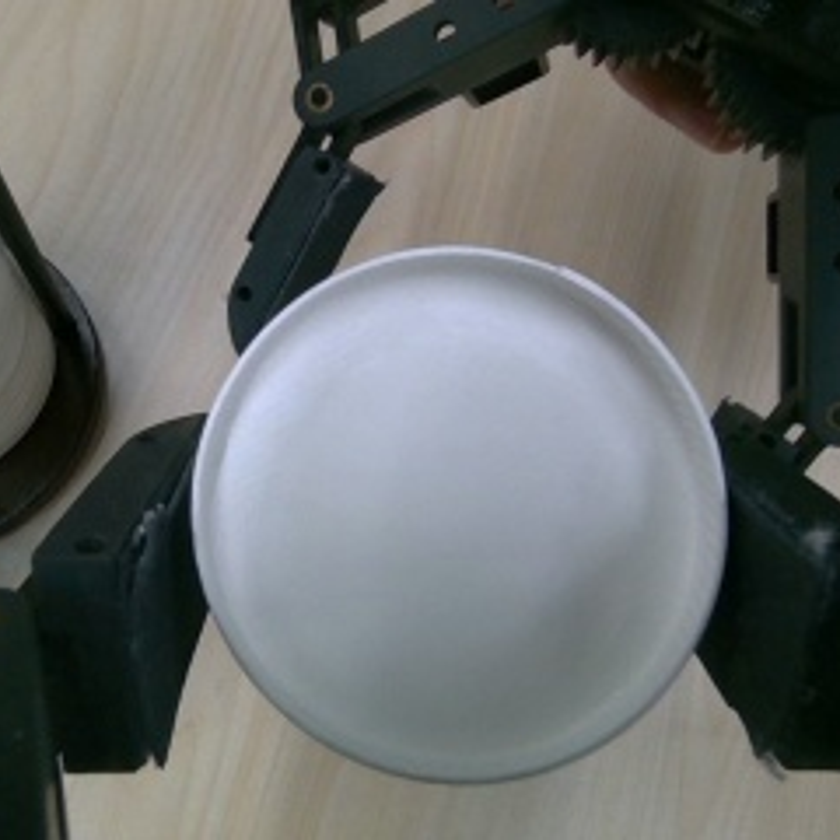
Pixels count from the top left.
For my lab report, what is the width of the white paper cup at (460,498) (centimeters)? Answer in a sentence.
The white paper cup at (460,498) is roughly 5.8cm across.
